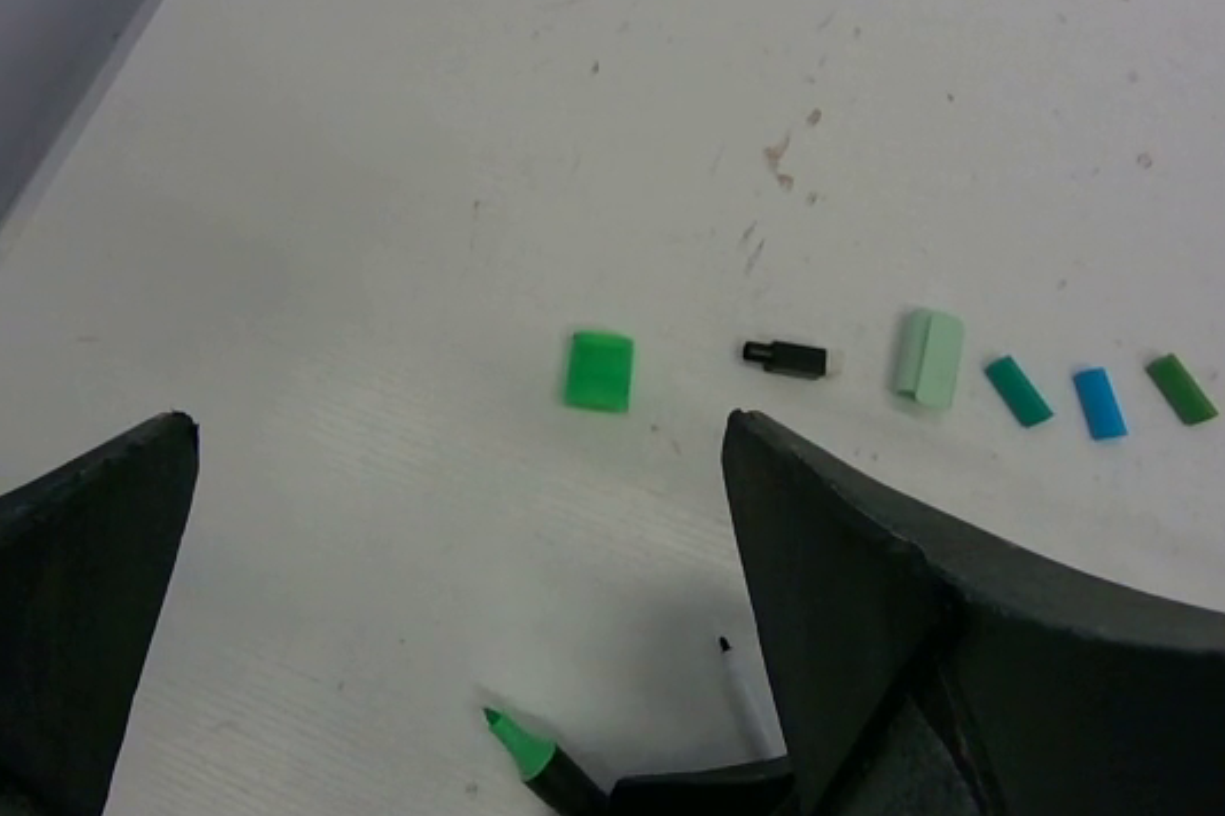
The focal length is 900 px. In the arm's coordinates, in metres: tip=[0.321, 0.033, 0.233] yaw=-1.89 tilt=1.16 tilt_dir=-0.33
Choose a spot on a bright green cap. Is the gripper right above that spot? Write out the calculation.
Bright green cap: pixel (531, 750)
Spot straight below the gripper: (473, 515)
Error right in the image: about 0.022 m
Error up in the image: about -0.086 m
Image right, in the arm's axes = (cos(yaw), sin(yaw)) = (cos(-1.89), sin(-1.89)) = (-0.314, -0.949)
Image up, in the arm's axes = (-sin(yaw), cos(yaw)) = (0.949, -0.314)
Move = error right * image right + error up * image up = 0.022 * (-0.314, -0.949) + (-0.086) * (0.949, -0.314) = (-0.089, 0.006) m
Target = tip + move = (0.321, 0.033) + (-0.089, 0.006) = (0.232, 0.039) m
Length of the move = sqrt((-0.089)^2 + 0.006^2) = 0.089 m
Lined up (within 0.02 m)? 0.089 >= 0.02, so no
